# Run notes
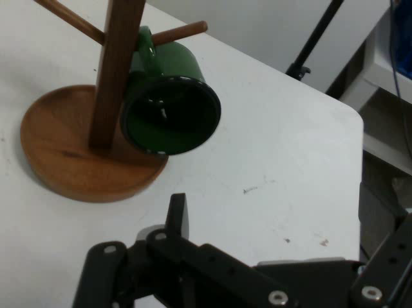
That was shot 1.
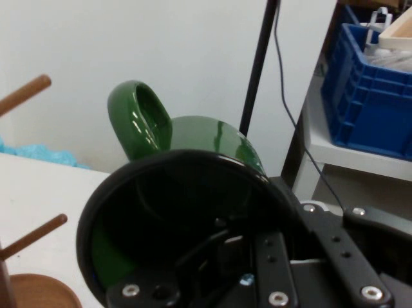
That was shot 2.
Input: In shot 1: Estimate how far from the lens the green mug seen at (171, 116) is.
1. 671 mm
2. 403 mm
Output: 2. 403 mm
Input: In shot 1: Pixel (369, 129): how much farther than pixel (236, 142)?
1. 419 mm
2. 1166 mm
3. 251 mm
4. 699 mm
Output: 4. 699 mm
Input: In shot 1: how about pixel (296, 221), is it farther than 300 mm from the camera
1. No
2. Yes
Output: 2. Yes
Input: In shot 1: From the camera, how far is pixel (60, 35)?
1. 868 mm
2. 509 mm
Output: 2. 509 mm
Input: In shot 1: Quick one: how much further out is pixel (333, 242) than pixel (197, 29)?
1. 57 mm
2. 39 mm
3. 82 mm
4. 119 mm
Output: 4. 119 mm
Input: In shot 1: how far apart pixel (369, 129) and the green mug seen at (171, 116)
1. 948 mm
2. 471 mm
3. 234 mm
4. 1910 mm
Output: 1. 948 mm
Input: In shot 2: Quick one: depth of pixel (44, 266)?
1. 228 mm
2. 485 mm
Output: 2. 485 mm
